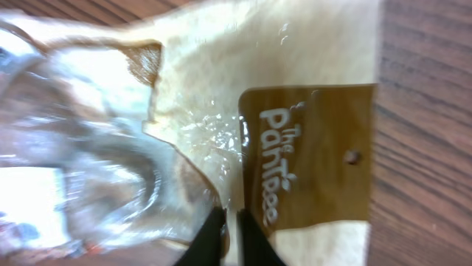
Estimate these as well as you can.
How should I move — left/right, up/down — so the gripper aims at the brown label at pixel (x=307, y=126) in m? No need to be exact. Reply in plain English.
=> The offset is 0.04 meters right and 0.02 meters up.
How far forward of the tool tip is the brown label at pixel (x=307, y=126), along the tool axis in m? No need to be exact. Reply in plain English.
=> 0.04 meters ahead.
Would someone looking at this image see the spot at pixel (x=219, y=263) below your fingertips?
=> Yes.
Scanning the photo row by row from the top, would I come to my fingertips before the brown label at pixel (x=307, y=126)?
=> No.
